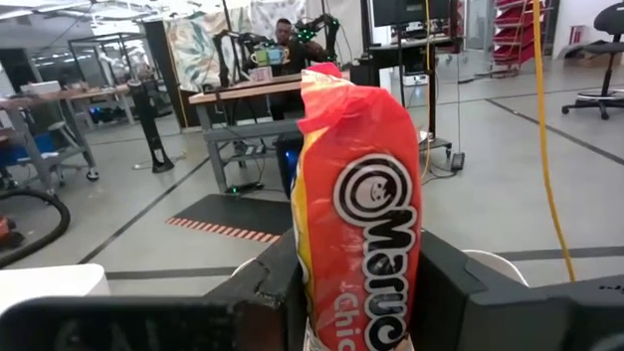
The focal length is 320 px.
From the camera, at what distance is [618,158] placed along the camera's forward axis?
2.235 m

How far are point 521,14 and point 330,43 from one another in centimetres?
467.6

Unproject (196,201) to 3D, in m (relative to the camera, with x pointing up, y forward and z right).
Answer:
(-0.210, 2.615, -0.934)

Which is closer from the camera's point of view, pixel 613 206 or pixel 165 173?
pixel 613 206

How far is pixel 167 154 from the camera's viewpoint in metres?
3.907

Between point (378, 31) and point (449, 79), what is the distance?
323.1 cm

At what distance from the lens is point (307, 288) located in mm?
77

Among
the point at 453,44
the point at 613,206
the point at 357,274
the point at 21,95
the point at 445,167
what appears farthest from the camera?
the point at 21,95

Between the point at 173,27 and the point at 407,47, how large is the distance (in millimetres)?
3584

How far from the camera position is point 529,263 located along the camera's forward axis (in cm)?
145.1

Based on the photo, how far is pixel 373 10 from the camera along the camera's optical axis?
2.263m

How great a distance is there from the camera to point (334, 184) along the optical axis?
0.069 metres

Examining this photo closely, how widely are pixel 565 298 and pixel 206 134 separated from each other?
2.717 metres

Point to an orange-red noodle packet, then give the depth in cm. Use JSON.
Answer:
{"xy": [359, 224], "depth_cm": 7.1}

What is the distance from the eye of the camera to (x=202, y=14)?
448.1cm

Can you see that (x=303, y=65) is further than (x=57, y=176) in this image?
No

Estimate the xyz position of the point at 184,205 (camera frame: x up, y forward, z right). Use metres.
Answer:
(-0.240, 2.587, -1.020)

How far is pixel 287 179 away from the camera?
7.749 ft
